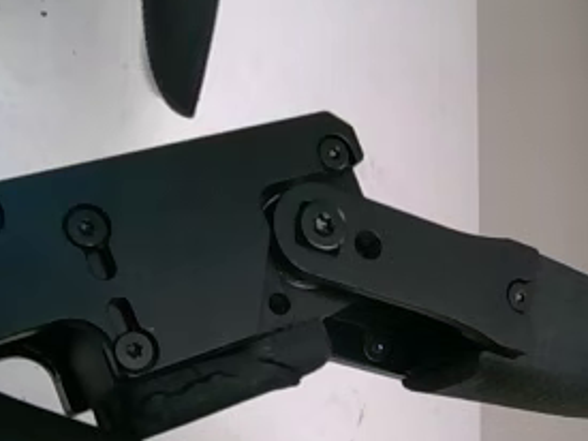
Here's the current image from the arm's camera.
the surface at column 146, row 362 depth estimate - 7.9 cm
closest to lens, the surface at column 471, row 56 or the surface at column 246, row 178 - the surface at column 246, row 178
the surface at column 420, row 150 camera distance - 58.0 cm
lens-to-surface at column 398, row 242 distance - 9.4 cm
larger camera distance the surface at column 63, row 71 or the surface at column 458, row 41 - the surface at column 458, row 41
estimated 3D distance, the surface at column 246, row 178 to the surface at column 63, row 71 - 22.7 cm
